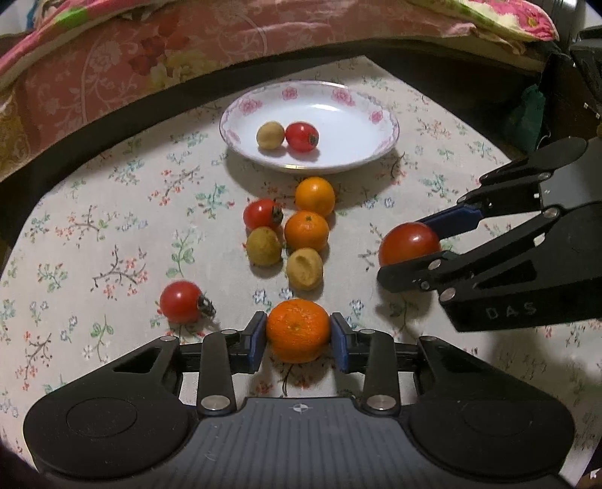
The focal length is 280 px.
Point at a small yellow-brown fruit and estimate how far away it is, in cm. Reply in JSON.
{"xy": [270, 135], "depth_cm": 25.0}
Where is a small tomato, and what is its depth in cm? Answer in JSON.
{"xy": [302, 136], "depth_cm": 24.6}
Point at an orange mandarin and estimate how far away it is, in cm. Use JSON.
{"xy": [298, 354], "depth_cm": 13.3}
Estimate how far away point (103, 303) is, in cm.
17.6
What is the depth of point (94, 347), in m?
0.156
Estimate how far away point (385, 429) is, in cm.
4.9
